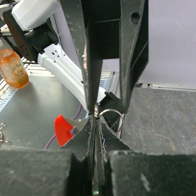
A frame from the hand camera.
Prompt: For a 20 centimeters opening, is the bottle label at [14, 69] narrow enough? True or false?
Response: true

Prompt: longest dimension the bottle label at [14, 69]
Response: around 13.4 centimeters

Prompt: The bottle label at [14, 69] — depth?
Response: around 68.5 centimeters

